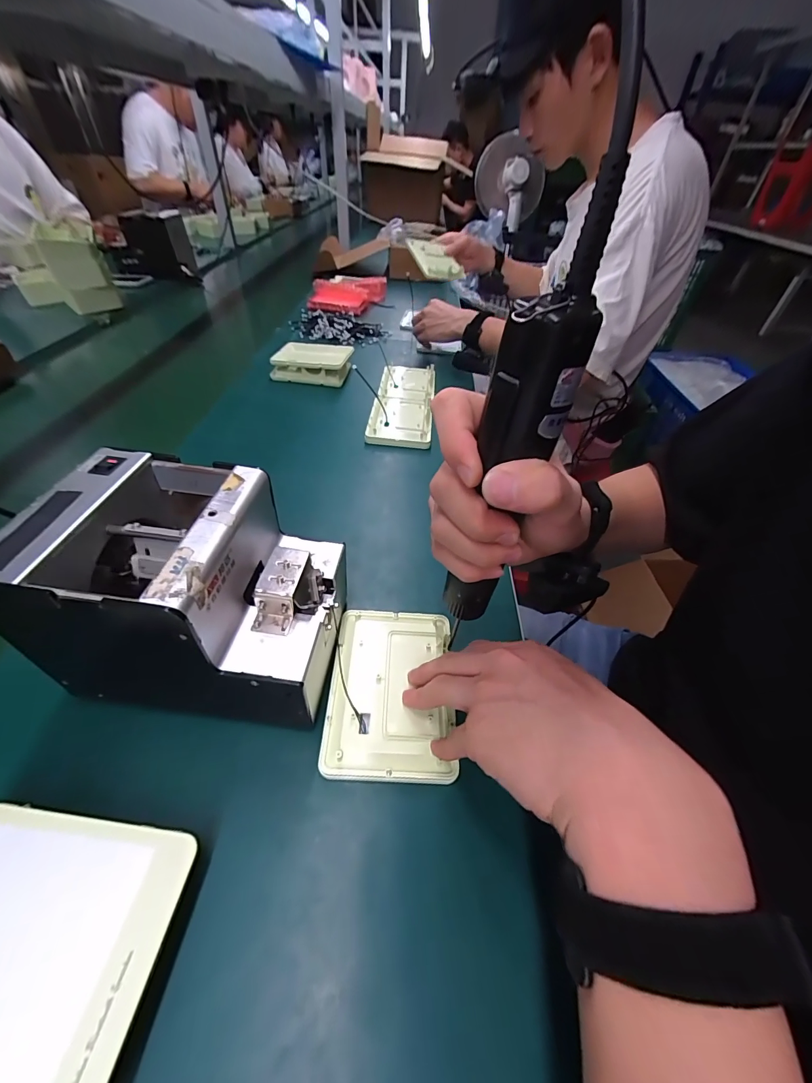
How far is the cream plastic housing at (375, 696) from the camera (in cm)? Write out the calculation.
Opposite edges: (388, 612), (388, 782)
True size: about 13.8 cm
Size in the image = 782 - 612 = 170 px
Focal length: about 390 px
Depth = focal length * true size / size in the image = 390 * 13.8 / 170 = 31.7 cm
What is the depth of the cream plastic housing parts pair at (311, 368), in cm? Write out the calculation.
Opposite edges: (270, 359), (350, 368)
True size: about 15.5 cm
Size in the image = sqrt((350 - 270)^2 + (368 - 359)^2) = 81 px
Depth = focal length * true size / size in the image = 390 * 15.5 / 81 = 74.6 cm
